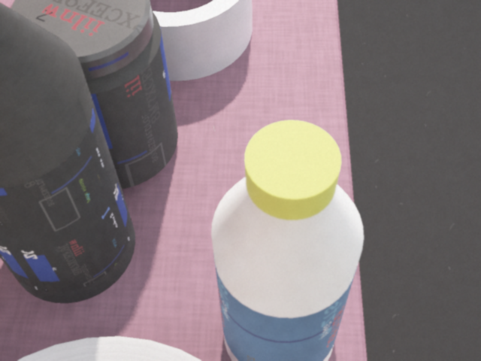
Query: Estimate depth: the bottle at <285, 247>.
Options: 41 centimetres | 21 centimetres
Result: 21 centimetres
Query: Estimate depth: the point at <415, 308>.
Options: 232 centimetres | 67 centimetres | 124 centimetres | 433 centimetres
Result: 124 centimetres
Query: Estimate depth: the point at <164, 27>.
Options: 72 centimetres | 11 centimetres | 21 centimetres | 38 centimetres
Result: 38 centimetres
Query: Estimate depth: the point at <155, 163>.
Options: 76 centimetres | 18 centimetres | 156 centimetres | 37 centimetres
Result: 37 centimetres
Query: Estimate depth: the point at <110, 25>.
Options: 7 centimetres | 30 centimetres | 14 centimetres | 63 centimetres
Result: 30 centimetres
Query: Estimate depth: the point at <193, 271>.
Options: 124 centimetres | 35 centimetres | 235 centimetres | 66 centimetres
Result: 35 centimetres
